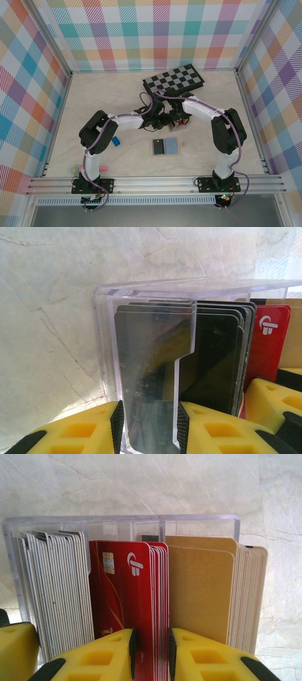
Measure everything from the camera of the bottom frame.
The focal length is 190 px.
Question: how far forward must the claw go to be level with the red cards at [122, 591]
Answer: 8 mm

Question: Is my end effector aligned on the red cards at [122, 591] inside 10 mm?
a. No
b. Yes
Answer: a.

